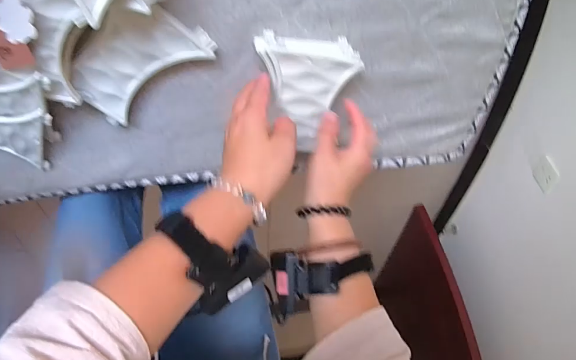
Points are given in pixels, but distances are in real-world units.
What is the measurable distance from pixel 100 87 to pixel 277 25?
192 mm

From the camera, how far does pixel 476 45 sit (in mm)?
391

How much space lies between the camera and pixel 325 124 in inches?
15.24

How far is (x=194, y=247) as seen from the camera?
10.01 inches

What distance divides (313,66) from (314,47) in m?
0.020

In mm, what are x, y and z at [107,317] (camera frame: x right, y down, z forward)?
(-118, 91, 205)

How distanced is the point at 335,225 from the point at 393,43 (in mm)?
218

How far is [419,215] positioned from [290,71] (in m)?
1.113

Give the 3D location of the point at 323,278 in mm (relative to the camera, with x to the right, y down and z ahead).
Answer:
(38, 98, 358)

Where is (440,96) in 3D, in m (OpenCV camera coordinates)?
(0.210, -0.115, 0.452)

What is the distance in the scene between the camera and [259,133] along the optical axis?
30.2 cm

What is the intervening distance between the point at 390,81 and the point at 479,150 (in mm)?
904

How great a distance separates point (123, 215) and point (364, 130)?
36.0 cm

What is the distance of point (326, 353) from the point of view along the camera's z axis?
320 mm

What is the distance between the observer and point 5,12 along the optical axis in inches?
7.92

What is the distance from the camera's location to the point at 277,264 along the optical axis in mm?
387

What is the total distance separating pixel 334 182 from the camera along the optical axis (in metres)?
0.375

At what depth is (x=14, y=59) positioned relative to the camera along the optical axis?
243 mm
